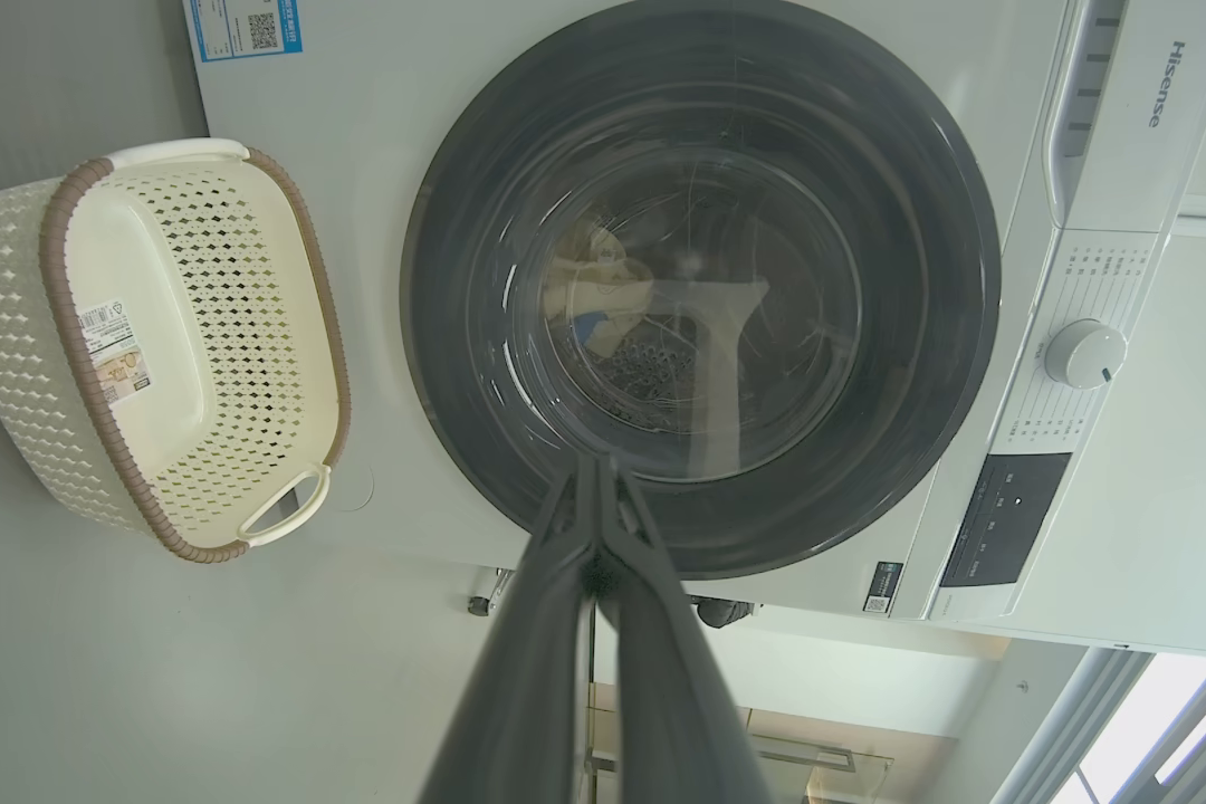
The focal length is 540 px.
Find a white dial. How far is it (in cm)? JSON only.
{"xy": [1084, 354], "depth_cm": 40.3}
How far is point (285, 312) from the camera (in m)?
0.492
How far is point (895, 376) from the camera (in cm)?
42.9
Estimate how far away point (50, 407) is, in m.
0.301
